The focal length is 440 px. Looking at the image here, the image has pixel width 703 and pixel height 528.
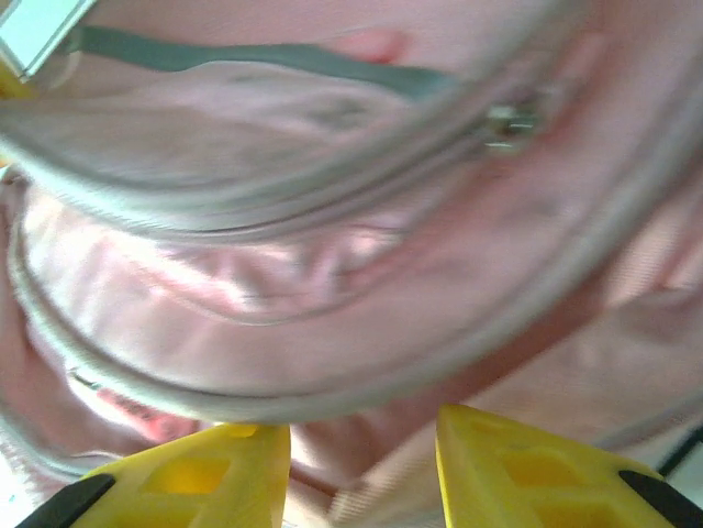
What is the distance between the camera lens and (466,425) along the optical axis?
0.078 metres

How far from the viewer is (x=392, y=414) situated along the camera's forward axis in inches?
4.08

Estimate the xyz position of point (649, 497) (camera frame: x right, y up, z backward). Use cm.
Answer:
(3.9, -3.0, -5.6)

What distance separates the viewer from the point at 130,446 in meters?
0.138

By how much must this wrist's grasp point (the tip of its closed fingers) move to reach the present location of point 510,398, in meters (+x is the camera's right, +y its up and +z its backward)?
(0.034, 0.005, -0.006)

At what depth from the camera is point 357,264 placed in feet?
0.349

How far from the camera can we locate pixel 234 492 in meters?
0.060

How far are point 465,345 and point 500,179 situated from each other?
42mm

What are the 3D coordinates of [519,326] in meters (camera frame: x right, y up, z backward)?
(0.038, -0.013, -0.097)

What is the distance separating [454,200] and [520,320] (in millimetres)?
32

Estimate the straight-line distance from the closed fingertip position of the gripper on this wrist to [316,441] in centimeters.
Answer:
1.6

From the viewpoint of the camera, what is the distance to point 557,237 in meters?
0.098

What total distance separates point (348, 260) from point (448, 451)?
4.8cm

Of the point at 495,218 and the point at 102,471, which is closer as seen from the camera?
the point at 102,471

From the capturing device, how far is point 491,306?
0.097m

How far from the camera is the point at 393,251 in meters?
0.105

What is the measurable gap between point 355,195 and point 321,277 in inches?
0.87

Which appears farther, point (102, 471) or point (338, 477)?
point (338, 477)

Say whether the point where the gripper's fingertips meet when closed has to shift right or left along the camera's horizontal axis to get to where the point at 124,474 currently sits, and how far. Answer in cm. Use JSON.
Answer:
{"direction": "left", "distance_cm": 3.6}

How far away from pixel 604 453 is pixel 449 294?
4.3cm

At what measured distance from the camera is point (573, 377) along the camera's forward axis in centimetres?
9.6

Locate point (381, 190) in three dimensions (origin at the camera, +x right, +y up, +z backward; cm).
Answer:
(0.8, 1.9, -10.8)

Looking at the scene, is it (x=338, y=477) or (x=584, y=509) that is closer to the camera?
(x=584, y=509)
